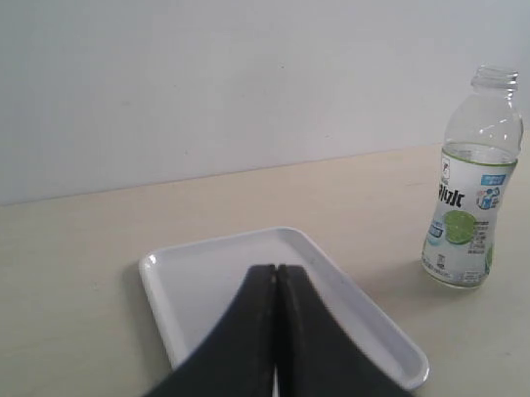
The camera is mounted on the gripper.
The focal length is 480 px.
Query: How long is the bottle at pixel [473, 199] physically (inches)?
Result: 8.7 inches
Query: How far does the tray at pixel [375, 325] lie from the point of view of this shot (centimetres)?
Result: 43.7 centimetres
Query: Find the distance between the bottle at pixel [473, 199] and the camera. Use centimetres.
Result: 46.9 centimetres
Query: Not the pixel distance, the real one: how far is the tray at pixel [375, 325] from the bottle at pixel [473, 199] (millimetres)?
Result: 154 millimetres
